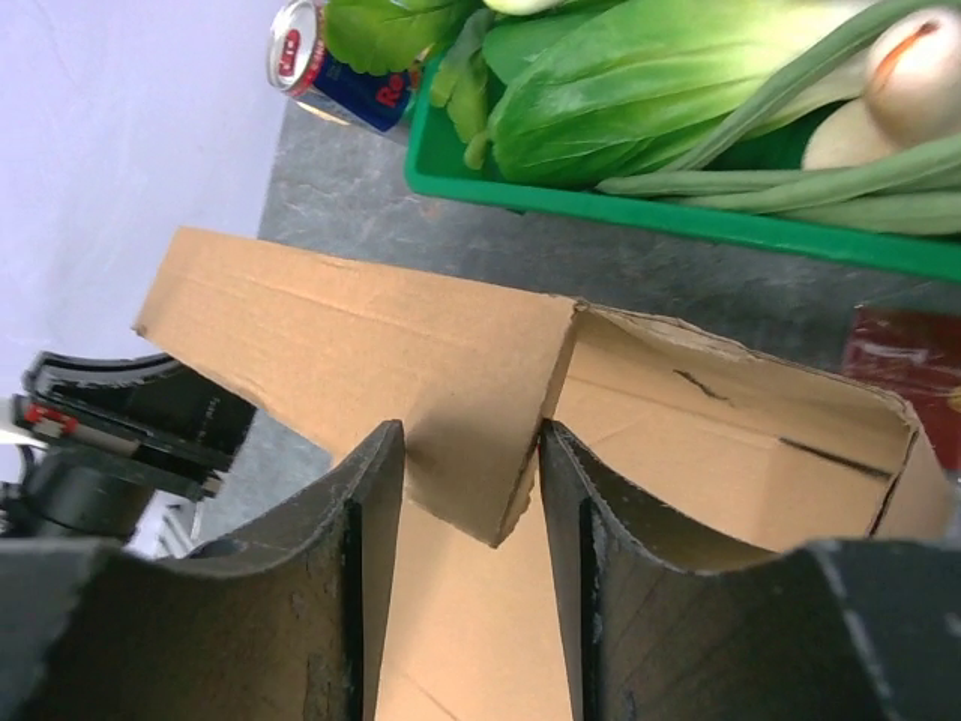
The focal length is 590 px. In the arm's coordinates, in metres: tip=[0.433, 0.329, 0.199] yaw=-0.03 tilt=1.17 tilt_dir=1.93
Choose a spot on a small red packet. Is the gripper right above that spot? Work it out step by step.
Small red packet: at (903, 352)
Spot straight below the gripper: (469, 433)
Error right in the picture ~ 0.076 m
Error up in the picture ~ 0.032 m
Picture right, in the arm's axes = (cos(yaw), sin(yaw)) = (cos(-0.03), sin(-0.03)) = (1.000, -0.030)
Picture up, in the arm's axes = (-sin(yaw), cos(yaw)) = (0.030, 1.000)
Move = error right * picture right + error up * picture up = 0.076 * (1.000, -0.030) + 0.032 * (0.030, 1.000) = (0.077, 0.030) m
Target = tip + move = (0.433, 0.329) + (0.077, 0.030) = (0.510, 0.359) m
Distance to move = sqrt(0.077**2 + 0.030**2) = 0.083 m
Lined up (within 0.02 m)? 0.083 >= 0.02, so no
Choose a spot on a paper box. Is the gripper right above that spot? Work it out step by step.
Paper box: at (783, 454)
Spot straight below the gripper: (469, 433)
Error right in the picture ~ 0.026 m
Error up in the picture ~ -0.009 m
Picture right, in the arm's axes = (cos(yaw), sin(yaw)) = (cos(-0.03), sin(-0.03)) = (1.000, -0.030)
Picture up, in the arm's axes = (-sin(yaw), cos(yaw)) = (0.030, 1.000)
Move = error right * picture right + error up * picture up = 0.026 * (1.000, -0.030) + (-0.009) * (0.030, 1.000) = (0.026, -0.010) m
Target = tip + move = (0.433, 0.329) + (0.026, -0.010) = (0.459, 0.319) m
Distance to move = sqrt(0.026**2 + (-0.010)**2) = 0.028 m
Lined up (within 0.02 m)? 0.028 >= 0.02, so no
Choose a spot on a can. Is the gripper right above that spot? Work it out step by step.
Can: at (346, 96)
Spot straight below the gripper: (469, 433)
Error right in the picture ~ -0.158 m
Error up in the picture ~ 0.194 m
Picture right, in the arm's axes = (cos(yaw), sin(yaw)) = (cos(-0.03), sin(-0.03)) = (1.000, -0.030)
Picture up, in the arm's axes = (-sin(yaw), cos(yaw)) = (0.030, 1.000)
Move = error right * picture right + error up * picture up = -0.158 * (1.000, -0.030) + 0.194 * (0.030, 1.000) = (-0.152, 0.199) m
Target = tip + move = (0.433, 0.329) + (-0.152, 0.199) = (0.281, 0.528) m
Distance to move = sqrt((-0.152)**2 + 0.199**2) = 0.250 m
Lined up (within 0.02 m)? 0.250 >= 0.02, so no
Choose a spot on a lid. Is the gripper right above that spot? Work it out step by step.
Lid: at (295, 51)
Spot straight below the gripper: (469, 433)
Error right in the picture ~ -0.164 m
Error up in the picture ~ 0.210 m
Picture right, in the arm's axes = (cos(yaw), sin(yaw)) = (cos(-0.03), sin(-0.03)) = (1.000, -0.030)
Picture up, in the arm's axes = (-sin(yaw), cos(yaw)) = (0.030, 1.000)
Move = error right * picture right + error up * picture up = -0.164 * (1.000, -0.030) + 0.210 * (0.030, 1.000) = (-0.158, 0.215) m
Target = tip + move = (0.433, 0.329) + (-0.158, 0.215) = (0.275, 0.544) m
Distance to move = sqrt((-0.158)**2 + 0.215**2) = 0.267 m
Lined up (within 0.02 m)? 0.267 >= 0.02, so no
